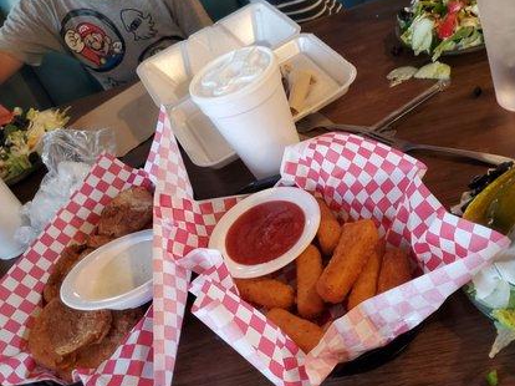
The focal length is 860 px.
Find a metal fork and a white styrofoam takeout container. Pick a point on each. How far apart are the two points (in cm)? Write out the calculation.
Metal fork: pixel (439, 150), depth ≈ 86.5 cm
White styrofoam takeout container: pixel (219, 42), depth ≈ 120.3 cm
Offset in the image plane ≈ 31.7 cm
Depth offset = 120.3 - 86.5 = 33.8 cm
Total distance = √(offset in the image plane² + depth offset²) = √(31.7² + 33.8²) = 46.3 cm
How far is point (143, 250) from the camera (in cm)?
83.2
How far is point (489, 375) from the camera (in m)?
0.668
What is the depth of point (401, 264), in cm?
73.2
